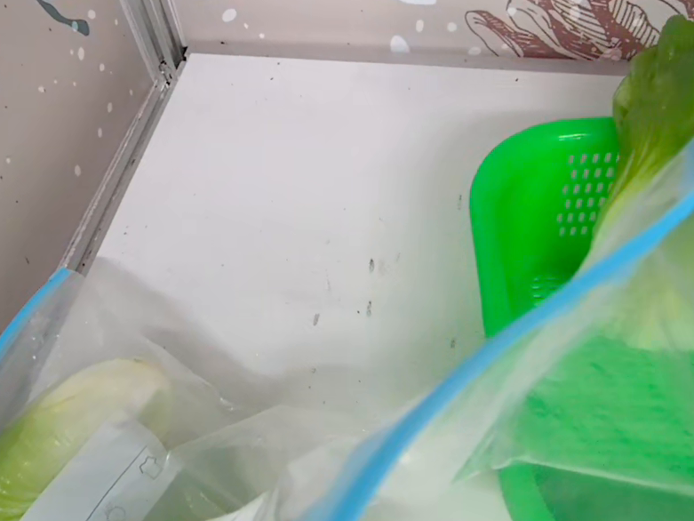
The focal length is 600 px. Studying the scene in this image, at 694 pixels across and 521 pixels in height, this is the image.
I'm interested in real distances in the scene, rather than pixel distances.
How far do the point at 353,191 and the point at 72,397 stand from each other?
0.274 metres

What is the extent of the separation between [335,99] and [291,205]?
0.124 m

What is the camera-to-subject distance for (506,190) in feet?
1.303

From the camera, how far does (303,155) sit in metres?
0.538

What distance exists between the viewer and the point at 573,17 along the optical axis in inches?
22.77

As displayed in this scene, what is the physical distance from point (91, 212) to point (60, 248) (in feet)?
0.152

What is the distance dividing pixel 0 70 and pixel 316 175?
0.903 feet

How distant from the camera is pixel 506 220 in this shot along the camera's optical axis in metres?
0.402

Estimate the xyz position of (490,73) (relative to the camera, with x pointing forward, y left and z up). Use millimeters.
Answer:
(572, -129, 166)

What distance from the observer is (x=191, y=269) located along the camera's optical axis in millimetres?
484

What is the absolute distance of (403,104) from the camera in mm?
562

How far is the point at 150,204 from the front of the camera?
524 mm

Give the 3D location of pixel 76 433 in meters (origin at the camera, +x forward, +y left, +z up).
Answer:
(0.321, 0.151, -0.089)

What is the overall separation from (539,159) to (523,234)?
54 millimetres

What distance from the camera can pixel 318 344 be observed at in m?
0.445

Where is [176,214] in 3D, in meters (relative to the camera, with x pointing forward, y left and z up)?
(0.516, 0.154, 0.039)

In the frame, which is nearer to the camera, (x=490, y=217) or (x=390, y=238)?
(x=490, y=217)

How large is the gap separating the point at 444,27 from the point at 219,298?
345 millimetres

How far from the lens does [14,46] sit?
17.84 inches
